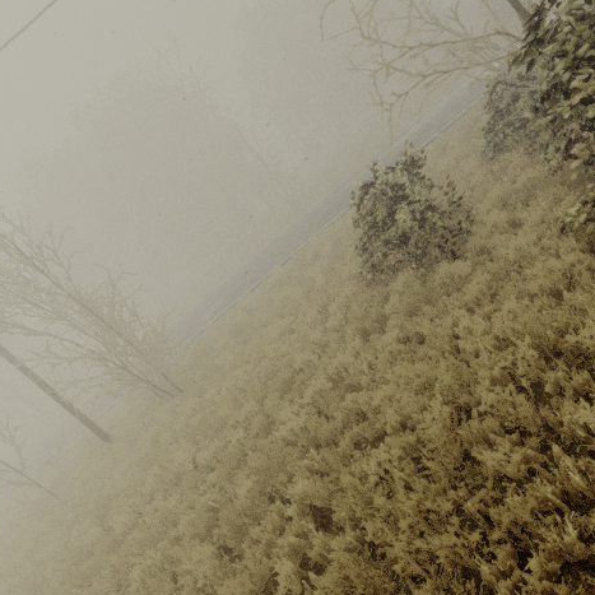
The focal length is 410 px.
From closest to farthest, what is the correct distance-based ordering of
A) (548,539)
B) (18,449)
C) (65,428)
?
(548,539) → (18,449) → (65,428)

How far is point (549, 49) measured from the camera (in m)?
5.75

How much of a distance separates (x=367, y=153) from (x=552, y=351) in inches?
1008

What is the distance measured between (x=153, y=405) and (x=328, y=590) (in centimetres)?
1216

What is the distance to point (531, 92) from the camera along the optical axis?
1006cm

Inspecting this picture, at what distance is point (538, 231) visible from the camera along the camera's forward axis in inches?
305

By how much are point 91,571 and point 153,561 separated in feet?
7.60

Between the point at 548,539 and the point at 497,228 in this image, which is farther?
the point at 497,228

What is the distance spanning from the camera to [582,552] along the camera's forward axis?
354cm

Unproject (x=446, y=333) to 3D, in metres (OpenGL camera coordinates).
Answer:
(2.39, -0.61, -6.81)

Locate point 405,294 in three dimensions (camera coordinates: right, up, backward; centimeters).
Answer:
(225, 1, -886)

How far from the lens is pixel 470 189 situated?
37.6 feet

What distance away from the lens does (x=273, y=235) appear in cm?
2903

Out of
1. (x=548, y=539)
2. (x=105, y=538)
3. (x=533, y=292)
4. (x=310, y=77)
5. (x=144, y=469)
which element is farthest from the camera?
(x=310, y=77)

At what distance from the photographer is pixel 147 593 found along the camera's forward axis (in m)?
5.99

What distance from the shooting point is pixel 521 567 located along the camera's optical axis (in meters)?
3.77

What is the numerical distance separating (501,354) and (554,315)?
1.16 m

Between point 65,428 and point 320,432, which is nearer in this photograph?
point 320,432

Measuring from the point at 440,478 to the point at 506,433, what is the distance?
971 millimetres

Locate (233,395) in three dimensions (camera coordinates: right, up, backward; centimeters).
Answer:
(-165, -252, -1010)

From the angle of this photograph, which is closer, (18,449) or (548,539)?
(548,539)
